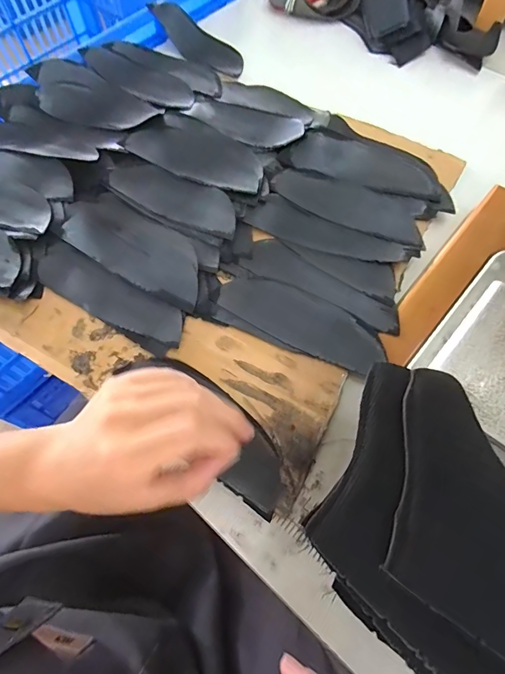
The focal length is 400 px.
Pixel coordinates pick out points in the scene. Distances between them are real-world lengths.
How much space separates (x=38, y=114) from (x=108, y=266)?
0.225 metres

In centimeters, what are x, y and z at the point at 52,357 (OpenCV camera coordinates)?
(-14.9, 1.5, 29.8)

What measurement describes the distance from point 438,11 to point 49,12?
741 millimetres

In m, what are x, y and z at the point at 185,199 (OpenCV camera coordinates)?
(-0.059, -0.121, 0.354)

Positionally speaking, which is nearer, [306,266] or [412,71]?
[306,266]

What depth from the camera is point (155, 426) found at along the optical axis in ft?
0.660

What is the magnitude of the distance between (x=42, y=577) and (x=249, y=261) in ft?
1.156

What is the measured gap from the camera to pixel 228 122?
39.5 centimetres

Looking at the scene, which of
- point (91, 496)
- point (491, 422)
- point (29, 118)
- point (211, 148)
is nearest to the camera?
point (91, 496)

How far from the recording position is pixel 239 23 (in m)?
0.514

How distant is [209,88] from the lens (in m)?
0.424

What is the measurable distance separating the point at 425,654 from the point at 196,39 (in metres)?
0.590

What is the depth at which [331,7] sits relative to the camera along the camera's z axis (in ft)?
1.635

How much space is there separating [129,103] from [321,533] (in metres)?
0.429

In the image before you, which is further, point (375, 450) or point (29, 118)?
point (29, 118)

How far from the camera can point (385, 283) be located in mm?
314

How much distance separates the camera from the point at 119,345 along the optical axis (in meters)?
0.301

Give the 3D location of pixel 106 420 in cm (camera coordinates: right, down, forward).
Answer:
(-7.4, 4.2, 20.3)

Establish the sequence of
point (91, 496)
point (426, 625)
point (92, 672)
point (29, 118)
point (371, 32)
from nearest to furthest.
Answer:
point (426, 625) → point (91, 496) → point (92, 672) → point (29, 118) → point (371, 32)

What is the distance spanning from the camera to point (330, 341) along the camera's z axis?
29.8cm

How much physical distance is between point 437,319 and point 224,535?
8.31 inches

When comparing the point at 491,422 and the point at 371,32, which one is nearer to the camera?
the point at 491,422

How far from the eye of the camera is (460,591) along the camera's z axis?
18.7 centimetres
